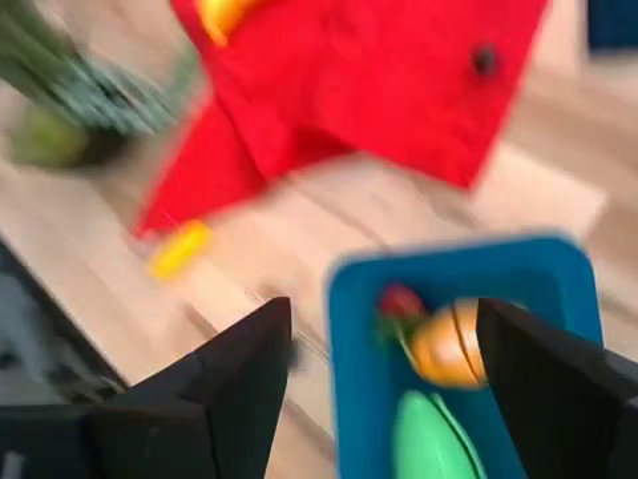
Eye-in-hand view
<question>Could you check if the tub @ (354, 331) is closer to the camera than 45 cm? Return a boolean.</question>
<answer>true</answer>
<question>the depth at the spot at (488, 32)?</question>
<answer>Maybe 26.6 cm.</answer>
<question>Which is more close to camera, the spot at (380, 230) or the spot at (593, 434)?</question>
<answer>The spot at (593, 434) is nearer.</answer>
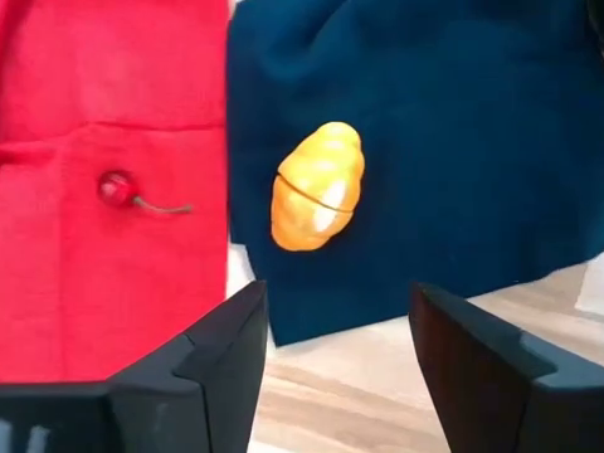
<question>Could you check if the navy cloth @ (462, 139) is closer to the camera than 12 cm? Return a boolean.</question>
<answer>false</answer>
<question>the depth at the small red cherry @ (117, 189)?</question>
<answer>Maybe 24.1 cm.</answer>
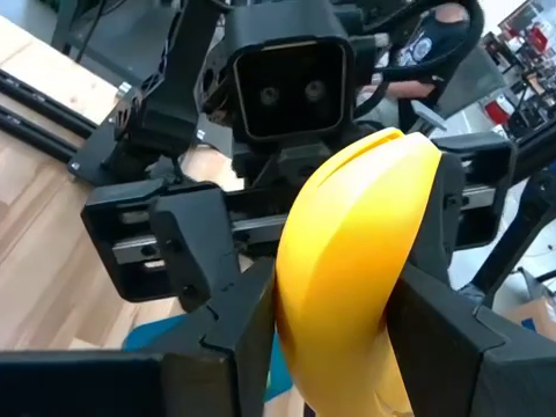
<question>Could you check if the spot at (68, 275) is closer to the camera than 70 cm? Return a boolean.</question>
<answer>true</answer>
<question>the depth at the spot at (169, 232)?</question>
<answer>Maybe 13.9 cm.</answer>
